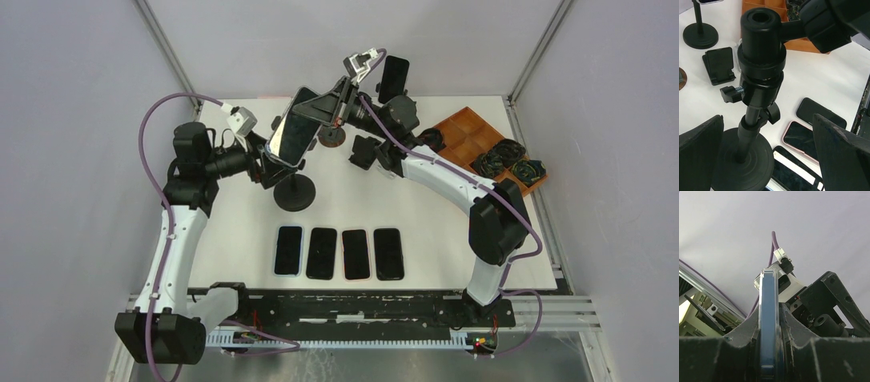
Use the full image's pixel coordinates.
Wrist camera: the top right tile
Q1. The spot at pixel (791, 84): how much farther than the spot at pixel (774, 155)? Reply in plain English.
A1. The depth gap between the spot at pixel (774, 155) and the farther spot at pixel (791, 84) is 13.1 cm.

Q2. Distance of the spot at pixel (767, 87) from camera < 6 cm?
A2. no

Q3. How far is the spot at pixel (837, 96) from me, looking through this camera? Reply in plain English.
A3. The distance from the camera to the spot at pixel (837, 96) is 58.2 cm.

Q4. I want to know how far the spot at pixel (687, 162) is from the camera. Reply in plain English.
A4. The estimated depth of the spot at pixel (687, 162) from the camera is 8.1 cm.

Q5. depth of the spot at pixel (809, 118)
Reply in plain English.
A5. The spot at pixel (809, 118) lies at roughly 50.5 cm from the camera.

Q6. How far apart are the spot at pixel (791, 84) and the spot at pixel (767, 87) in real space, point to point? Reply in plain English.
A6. The estimated distance from the spot at pixel (767, 87) to the spot at pixel (791, 84) is 44.7 cm.

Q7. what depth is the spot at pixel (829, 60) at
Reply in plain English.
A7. In camera coordinates, the spot at pixel (829, 60) has a depth of 66.3 cm.

